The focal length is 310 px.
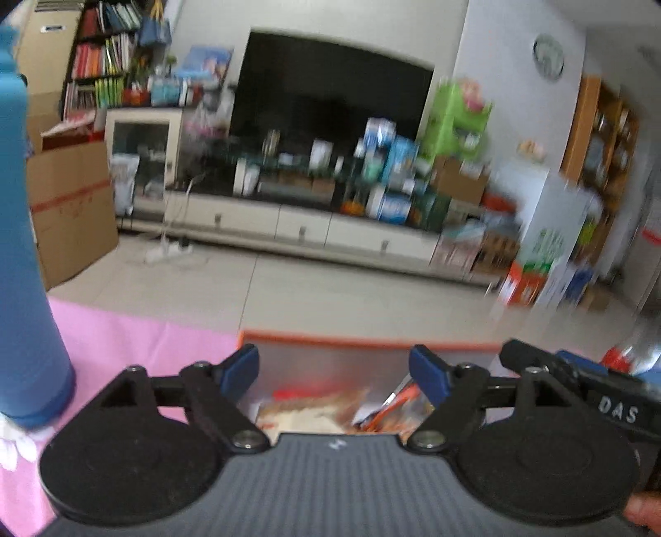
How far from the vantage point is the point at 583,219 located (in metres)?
1.596

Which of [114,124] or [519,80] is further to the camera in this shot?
[519,80]

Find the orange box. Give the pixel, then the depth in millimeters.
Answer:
(363, 345), 279 millimeters

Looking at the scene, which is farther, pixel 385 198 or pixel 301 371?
pixel 385 198

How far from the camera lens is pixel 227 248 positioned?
1.468m

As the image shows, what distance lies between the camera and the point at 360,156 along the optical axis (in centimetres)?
147.5

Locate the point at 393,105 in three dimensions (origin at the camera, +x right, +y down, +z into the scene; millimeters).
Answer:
(286, -920, 1468)

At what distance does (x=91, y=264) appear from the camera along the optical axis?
1048 millimetres

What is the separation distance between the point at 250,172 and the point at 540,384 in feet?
4.756

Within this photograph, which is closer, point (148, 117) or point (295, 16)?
point (148, 117)

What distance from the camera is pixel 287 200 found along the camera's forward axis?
1.408 metres

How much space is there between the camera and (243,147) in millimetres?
1432

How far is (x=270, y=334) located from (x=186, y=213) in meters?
1.297

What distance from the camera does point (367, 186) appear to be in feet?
4.826

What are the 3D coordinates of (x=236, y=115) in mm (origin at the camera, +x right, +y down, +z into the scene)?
(-570, -868, 1439)

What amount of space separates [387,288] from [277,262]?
1.826ft

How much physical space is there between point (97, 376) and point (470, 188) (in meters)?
1.749

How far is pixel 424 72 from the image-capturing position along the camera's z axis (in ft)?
4.498

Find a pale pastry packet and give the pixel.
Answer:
(306, 413)
